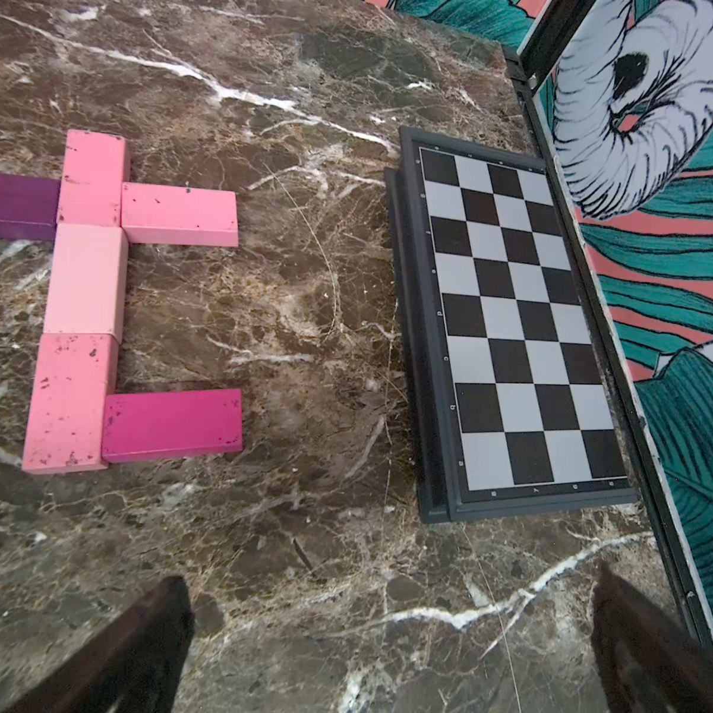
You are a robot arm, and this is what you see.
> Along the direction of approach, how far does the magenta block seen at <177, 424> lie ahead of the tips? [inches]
about 4 inches
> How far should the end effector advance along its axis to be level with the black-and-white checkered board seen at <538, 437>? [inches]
about 5 inches
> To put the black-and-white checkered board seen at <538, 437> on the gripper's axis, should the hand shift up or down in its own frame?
down
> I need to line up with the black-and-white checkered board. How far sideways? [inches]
right: 3 inches
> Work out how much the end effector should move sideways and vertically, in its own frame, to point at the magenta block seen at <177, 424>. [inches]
left: 4 inches, down: 1 inch
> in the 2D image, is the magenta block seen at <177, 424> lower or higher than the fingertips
higher
